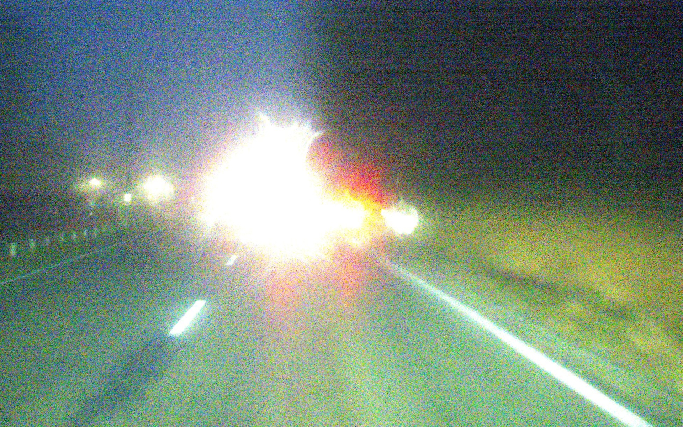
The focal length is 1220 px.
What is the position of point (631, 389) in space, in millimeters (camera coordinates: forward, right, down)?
(9692, 2321, 1425)

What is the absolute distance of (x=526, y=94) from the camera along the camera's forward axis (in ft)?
119

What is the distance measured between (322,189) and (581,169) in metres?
6.42

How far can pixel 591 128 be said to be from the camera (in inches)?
1176

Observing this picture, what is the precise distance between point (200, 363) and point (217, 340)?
1.84 metres

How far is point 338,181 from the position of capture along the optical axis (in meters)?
29.9

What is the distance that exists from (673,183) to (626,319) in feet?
27.9

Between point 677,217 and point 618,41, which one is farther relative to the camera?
point 618,41

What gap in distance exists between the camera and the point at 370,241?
30.0 m

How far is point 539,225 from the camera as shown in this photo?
2738 centimetres

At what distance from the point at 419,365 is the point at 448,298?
665 cm

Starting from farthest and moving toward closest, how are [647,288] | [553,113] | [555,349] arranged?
1. [553,113]
2. [647,288]
3. [555,349]

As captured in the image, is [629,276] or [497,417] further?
[629,276]

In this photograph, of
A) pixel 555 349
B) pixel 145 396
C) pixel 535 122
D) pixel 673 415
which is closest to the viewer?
pixel 673 415

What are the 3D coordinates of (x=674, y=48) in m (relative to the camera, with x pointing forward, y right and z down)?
(22.11, 6.08, -2.89)

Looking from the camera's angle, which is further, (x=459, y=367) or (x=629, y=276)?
(x=629, y=276)

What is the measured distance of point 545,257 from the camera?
2148 centimetres

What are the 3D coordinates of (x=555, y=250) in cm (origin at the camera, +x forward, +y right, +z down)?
(2203, 391, 74)

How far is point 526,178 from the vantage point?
3619cm

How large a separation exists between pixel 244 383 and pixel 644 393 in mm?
3350

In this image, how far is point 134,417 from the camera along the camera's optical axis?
28.0 feet

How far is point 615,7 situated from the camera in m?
26.3

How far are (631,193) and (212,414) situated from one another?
1696 centimetres
